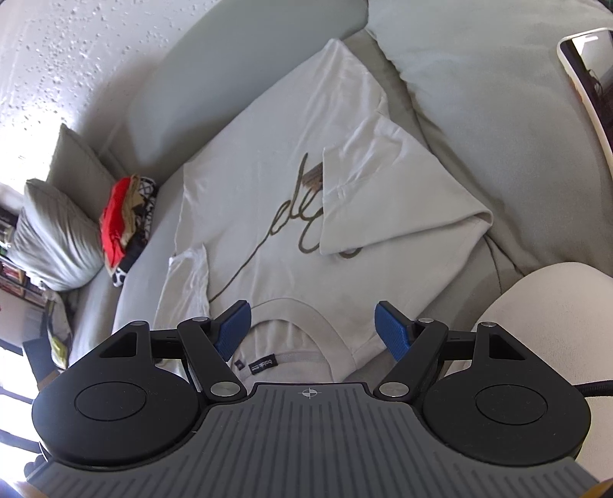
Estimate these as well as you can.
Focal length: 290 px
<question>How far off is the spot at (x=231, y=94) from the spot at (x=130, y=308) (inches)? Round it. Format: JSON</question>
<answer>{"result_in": 21}</answer>
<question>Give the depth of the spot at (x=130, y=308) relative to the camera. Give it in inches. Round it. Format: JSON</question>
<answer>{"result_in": 21}</answer>
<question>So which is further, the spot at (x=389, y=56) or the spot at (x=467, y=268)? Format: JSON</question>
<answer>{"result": "spot at (x=389, y=56)"}</answer>
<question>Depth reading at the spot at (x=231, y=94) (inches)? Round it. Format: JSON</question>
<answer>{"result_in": 23}</answer>
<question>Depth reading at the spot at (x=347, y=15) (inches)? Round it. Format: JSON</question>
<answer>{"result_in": 17}</answer>
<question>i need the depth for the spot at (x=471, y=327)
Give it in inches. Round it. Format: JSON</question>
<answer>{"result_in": 7}</answer>
